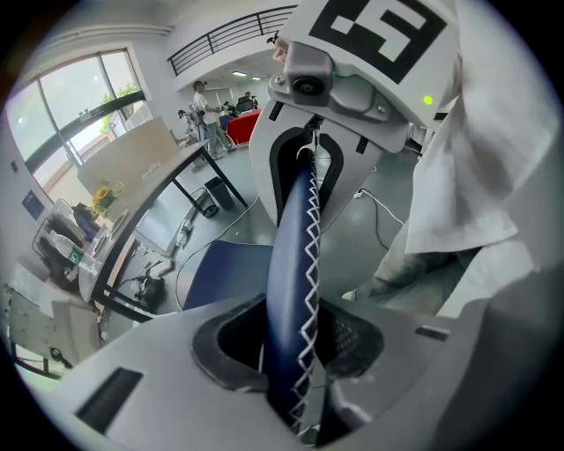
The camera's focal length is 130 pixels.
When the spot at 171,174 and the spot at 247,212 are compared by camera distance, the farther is the spot at 247,212.
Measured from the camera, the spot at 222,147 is 2.95m away.
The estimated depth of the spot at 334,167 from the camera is 0.10m.
